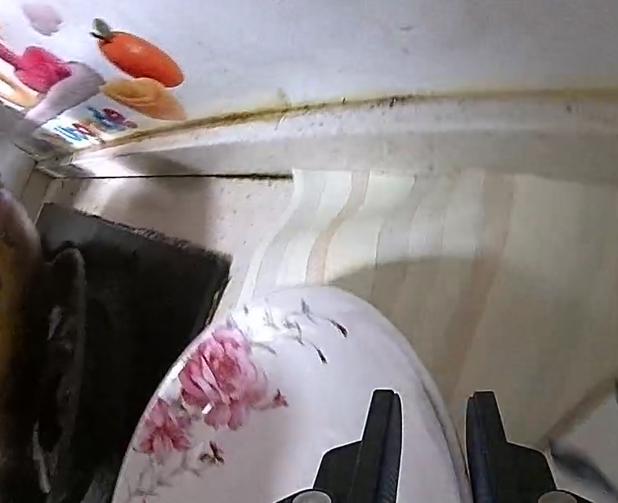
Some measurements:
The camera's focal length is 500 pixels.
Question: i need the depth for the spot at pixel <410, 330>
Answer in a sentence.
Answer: I'd estimate 203 mm.

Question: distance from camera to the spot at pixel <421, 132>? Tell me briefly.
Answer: Roughly 194 mm from the viewpoint.

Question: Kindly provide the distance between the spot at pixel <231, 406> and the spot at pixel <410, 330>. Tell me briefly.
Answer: Straight line: 83 mm.

